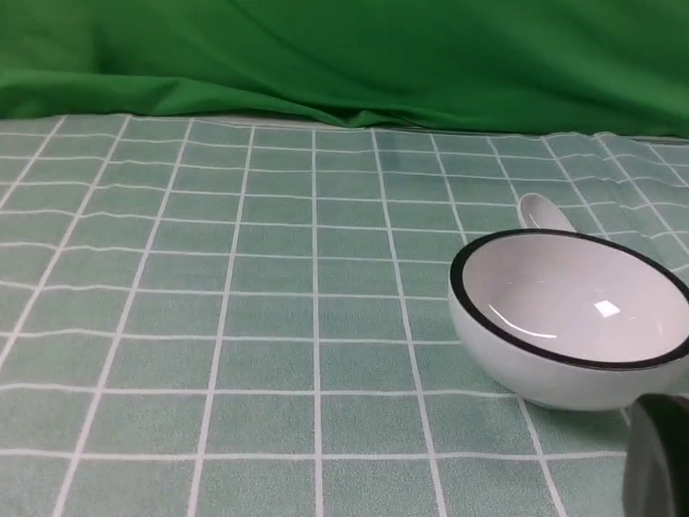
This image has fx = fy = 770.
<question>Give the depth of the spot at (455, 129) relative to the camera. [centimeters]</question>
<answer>Around 63.0 centimeters.</answer>
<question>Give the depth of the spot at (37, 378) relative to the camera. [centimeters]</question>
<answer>Around 34.9 centimeters.</answer>
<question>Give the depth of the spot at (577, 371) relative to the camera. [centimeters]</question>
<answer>Around 29.6 centimeters.</answer>
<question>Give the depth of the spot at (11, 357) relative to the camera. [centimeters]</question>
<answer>Around 36.0 centimeters.</answer>
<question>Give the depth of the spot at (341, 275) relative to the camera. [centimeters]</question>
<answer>Around 43.6 centimeters.</answer>
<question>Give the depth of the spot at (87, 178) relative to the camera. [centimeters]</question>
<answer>Around 51.3 centimeters.</answer>
